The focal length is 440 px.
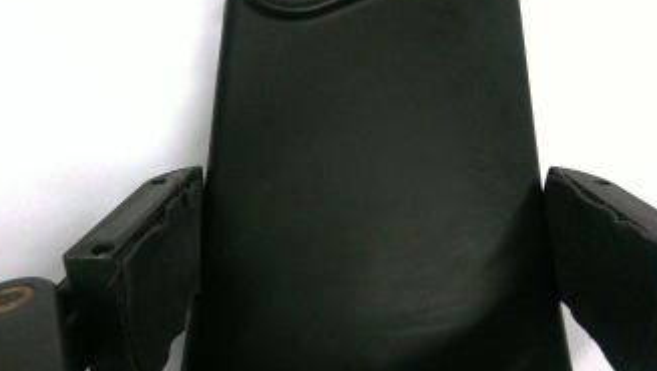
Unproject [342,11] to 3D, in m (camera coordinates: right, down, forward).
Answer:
(0.004, -0.044, 0.110)

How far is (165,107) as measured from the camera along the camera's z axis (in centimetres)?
12.4

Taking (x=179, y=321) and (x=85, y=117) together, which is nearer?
(x=179, y=321)

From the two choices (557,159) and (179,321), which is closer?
(179,321)

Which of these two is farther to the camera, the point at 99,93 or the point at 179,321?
the point at 99,93

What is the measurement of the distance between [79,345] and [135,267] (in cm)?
1.3

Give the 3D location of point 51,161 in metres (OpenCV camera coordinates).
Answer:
(-0.075, -0.007, 0.118)

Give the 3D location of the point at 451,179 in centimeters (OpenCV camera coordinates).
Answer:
(2.7, -0.1, 9.5)

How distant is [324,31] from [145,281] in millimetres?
71

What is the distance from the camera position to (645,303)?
6.8 cm

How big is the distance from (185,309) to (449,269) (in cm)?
5.3

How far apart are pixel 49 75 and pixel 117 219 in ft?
0.255

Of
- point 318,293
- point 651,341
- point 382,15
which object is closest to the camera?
point 651,341

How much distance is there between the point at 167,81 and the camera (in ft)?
0.414

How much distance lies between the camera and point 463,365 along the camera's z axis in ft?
0.279

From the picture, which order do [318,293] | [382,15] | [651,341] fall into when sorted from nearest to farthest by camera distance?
[651,341] < [318,293] < [382,15]

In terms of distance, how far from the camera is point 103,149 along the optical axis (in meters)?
0.120

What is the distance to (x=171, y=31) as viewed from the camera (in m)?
0.130

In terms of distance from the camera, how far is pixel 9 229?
4.41 inches

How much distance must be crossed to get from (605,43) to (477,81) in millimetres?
66

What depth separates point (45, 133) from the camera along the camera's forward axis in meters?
0.120

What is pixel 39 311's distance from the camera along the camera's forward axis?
2.23 inches

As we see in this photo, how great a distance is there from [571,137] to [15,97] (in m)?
0.160
